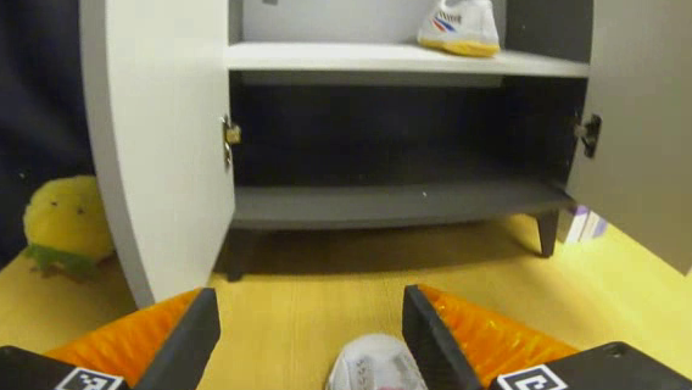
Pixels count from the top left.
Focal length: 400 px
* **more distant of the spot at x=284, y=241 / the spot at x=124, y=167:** The spot at x=284, y=241
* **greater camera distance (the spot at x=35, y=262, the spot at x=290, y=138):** The spot at x=290, y=138
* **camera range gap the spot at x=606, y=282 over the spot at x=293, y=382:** 11.9 cm
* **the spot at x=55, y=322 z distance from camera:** 36.8 cm
